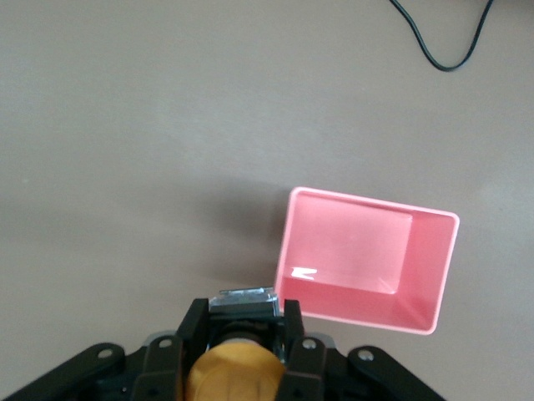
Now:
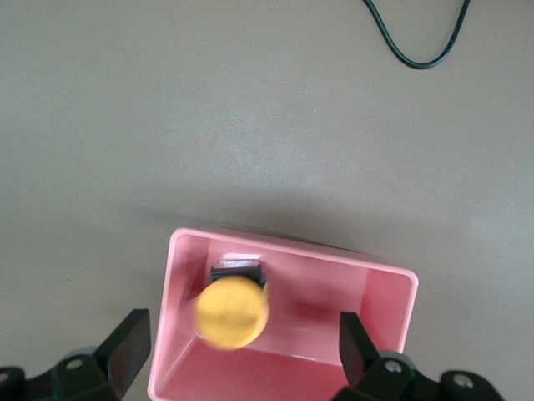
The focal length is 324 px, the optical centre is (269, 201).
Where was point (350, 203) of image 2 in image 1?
[396, 172]
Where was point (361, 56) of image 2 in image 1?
[404, 61]
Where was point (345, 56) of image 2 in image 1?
[392, 61]
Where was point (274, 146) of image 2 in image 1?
[339, 130]
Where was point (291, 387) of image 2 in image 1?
[359, 306]
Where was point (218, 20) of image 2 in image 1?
[296, 32]
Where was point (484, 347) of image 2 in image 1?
[491, 276]
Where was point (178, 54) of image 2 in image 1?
[264, 58]
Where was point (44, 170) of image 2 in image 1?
[156, 150]
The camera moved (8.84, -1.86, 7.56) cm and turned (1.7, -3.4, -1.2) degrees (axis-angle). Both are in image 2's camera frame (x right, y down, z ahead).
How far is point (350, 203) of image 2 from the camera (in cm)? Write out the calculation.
In image 1: (396, 172)
Lens distortion: small
With the camera's turn undone = (396, 172) rotated by (-1.7, 3.4, 1.2) degrees = (419, 184)
Shift in x = 419 - 350 = 69 px
Pixels from centre = 419 - 269 = 150 px
Depth = (focal length × move right - pixels from centre × move ahead) / shift = (324 × 8.84 - 150 × 7.56) / 69 = (2864.16 - 1134) / 69 = 1730.16 / 69 = 25.1 cm
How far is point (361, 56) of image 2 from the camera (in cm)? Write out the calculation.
In image 1: (404, 61)
Lens distortion: small
With the camera's turn undone = (404, 61) rotated by (-1.7, 3.4, 1.2) degrees = (428, 72)
Shift in x = 428 - 361 = 67 px
Pixels from centre = 428 - 269 = 159 px
Depth = (focal length × move right - pixels from centre × move ahead) / shift = (324 × 8.84 - 159 × 7.56) / 67 = (2864.16 - 1202.04) / 67 = 1662.12 / 67 = 24.8 cm
